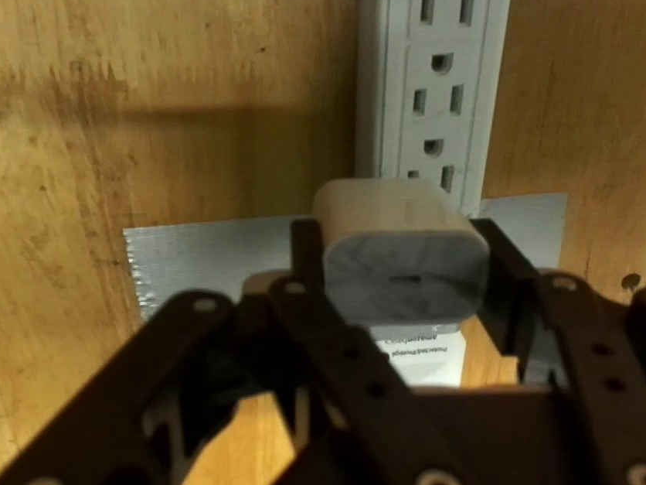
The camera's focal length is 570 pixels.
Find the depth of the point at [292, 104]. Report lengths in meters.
roughly 0.211 m

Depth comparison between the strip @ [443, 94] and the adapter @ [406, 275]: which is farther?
the strip

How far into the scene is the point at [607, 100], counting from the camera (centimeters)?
roughly 23.8 cm

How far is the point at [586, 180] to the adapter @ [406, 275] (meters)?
roughly 0.144 m

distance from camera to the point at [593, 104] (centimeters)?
roughly 23.7 cm

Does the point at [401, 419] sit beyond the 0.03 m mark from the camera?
yes

